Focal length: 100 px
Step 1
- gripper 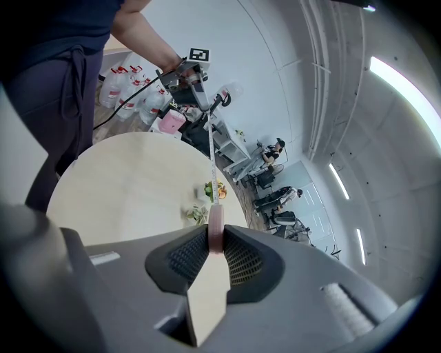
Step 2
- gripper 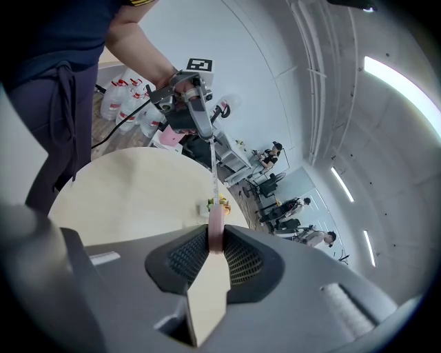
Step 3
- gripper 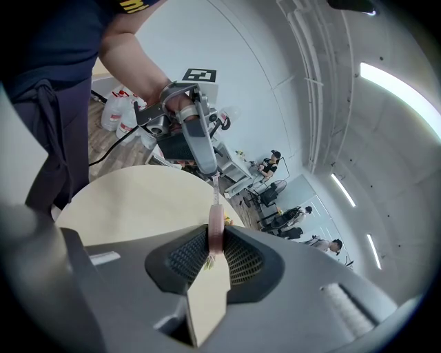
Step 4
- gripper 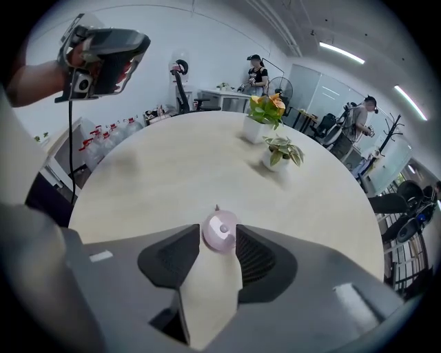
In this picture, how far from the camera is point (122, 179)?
about 0.16 metres
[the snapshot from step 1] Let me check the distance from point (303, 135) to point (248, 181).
about 2.57 metres
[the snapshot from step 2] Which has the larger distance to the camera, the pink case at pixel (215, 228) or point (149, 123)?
point (149, 123)
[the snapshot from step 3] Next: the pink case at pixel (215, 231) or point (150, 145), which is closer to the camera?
the pink case at pixel (215, 231)
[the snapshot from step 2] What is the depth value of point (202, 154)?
about 1.41 metres
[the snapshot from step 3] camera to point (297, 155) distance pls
about 3.19 metres
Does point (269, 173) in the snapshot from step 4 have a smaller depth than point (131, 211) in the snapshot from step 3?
yes
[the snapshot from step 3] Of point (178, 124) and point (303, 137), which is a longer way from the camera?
point (303, 137)
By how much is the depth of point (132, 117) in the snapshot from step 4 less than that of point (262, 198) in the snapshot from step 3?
2.65 metres
